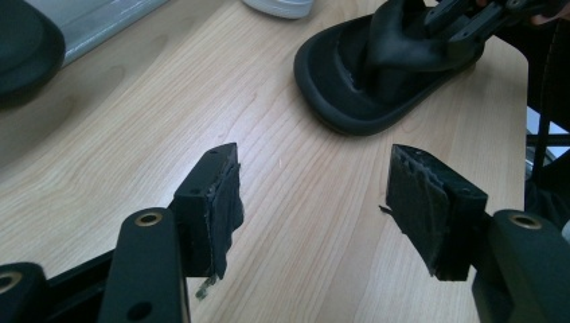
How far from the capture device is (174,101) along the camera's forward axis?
0.721ft

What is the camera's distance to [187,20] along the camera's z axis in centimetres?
26.6

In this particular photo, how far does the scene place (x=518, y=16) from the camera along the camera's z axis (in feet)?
0.69

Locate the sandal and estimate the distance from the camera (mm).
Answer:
(375,74), 251 mm

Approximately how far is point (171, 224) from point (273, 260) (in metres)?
0.12

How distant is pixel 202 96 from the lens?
0.750 feet

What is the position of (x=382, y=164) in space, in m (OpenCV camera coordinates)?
(0.081, 0.003, 0.244)

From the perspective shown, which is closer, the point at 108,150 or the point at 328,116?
the point at 108,150

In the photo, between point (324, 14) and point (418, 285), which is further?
point (324, 14)

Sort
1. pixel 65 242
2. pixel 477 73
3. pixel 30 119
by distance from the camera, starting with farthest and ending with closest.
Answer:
pixel 477 73 > pixel 30 119 > pixel 65 242

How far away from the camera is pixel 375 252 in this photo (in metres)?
0.20

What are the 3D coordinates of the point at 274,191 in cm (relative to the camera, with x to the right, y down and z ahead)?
(-0.7, 2.1, 20.6)

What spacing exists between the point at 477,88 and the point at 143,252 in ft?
1.29

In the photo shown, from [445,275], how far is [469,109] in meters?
0.30

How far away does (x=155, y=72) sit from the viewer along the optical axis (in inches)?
8.98

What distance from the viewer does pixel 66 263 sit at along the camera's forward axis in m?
0.15

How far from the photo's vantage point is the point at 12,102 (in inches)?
7.34

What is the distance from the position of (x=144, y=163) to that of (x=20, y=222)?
6.9 centimetres
